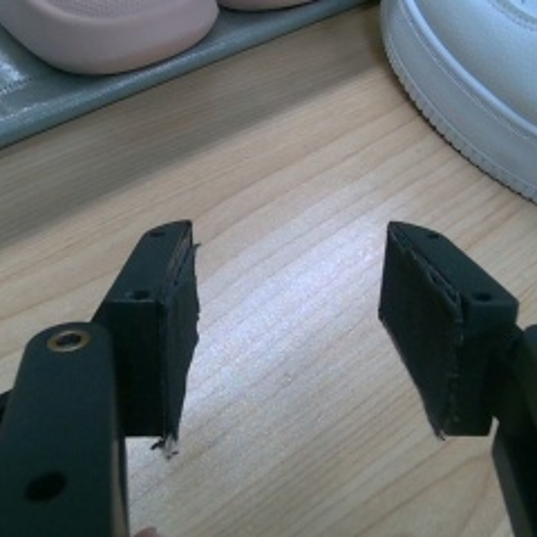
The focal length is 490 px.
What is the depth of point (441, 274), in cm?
8.7
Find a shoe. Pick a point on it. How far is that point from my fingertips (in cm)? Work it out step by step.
Where the fingertips would meet: pixel (302, 277), depth ≈ 11.2 cm
Shoe: pixel (90, 36), depth ≈ 19.0 cm
Forward = object depth - fingertip depth = 19.0 - 11.2 = 7.8 cm
Right of the fingertips ≈ -7.6 cm
Down from the fingertips ≈ -9.3 cm
Distance = √(forward² + right² + down²) = √(7.8² + (-7.6)² + (-9.3)²) = 14.3 cm
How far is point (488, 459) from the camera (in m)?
0.155
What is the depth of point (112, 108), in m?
0.212
